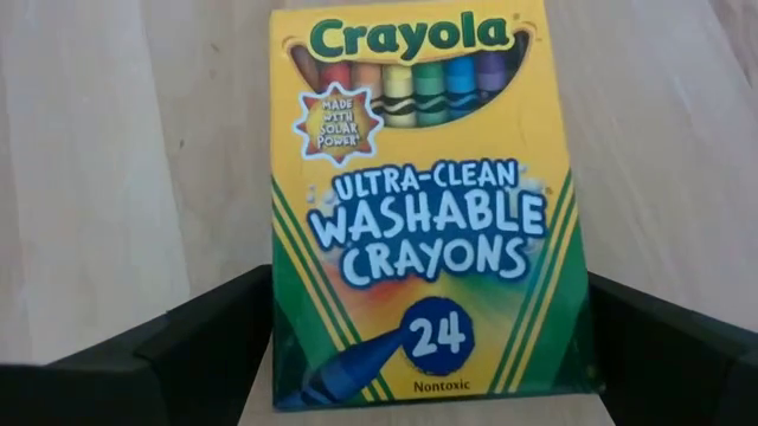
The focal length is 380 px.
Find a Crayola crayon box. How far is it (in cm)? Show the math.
Position in the image: (430, 272)
Opposite edges: (274, 210), (573, 192)
Span in the image = sqrt((573 - 274)^2 + (210 - 192)^2) = 300 px
Physical span: about 6.9 cm
Depth = focal length * physical span / span in the image = 380 * 6.9 / 300 = 8.7 cm
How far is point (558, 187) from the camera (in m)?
0.088
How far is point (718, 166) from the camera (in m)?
0.119
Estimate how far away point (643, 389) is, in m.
0.075
